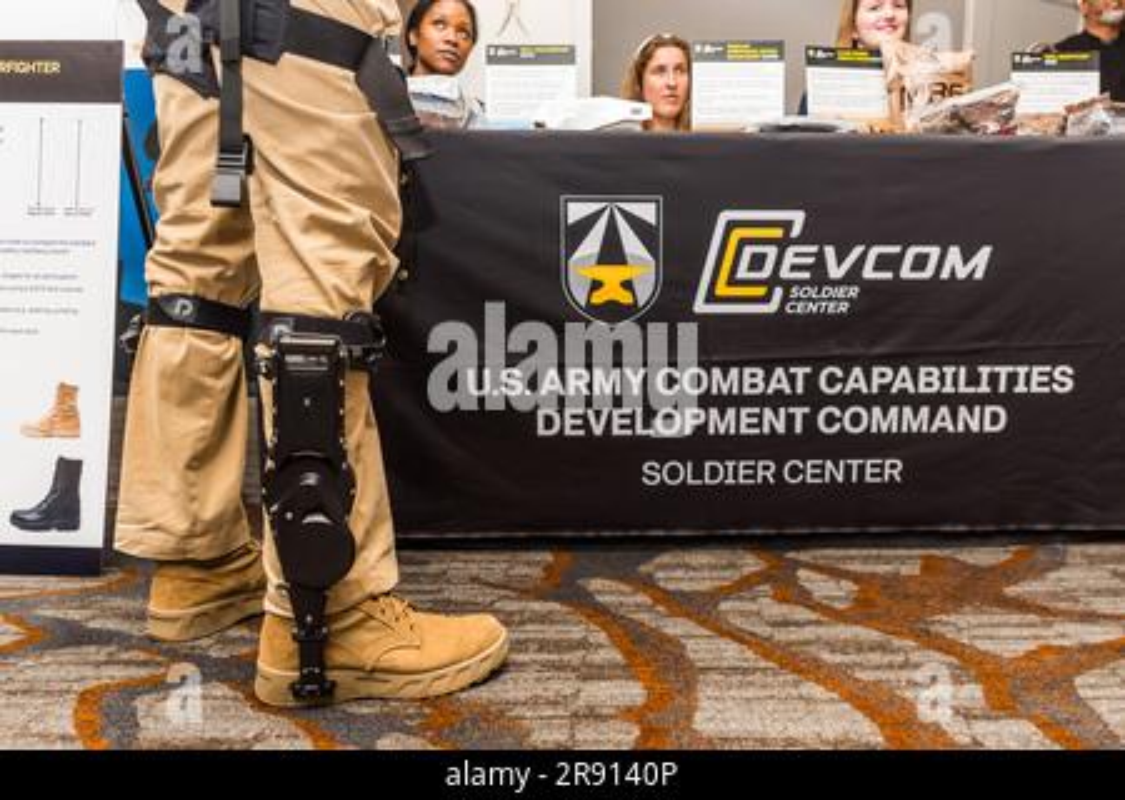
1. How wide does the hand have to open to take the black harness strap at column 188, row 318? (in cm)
roughly 4.1 centimetres
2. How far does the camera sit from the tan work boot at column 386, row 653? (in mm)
roughly 1879 millimetres
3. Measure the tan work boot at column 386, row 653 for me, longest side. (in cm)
roughly 29.9 centimetres
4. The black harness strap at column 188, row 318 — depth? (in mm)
roughly 1968 millimetres
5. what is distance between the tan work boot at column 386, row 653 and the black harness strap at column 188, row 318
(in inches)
roughly 19.3 inches
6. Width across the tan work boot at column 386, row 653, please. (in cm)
roughly 12.4 centimetres
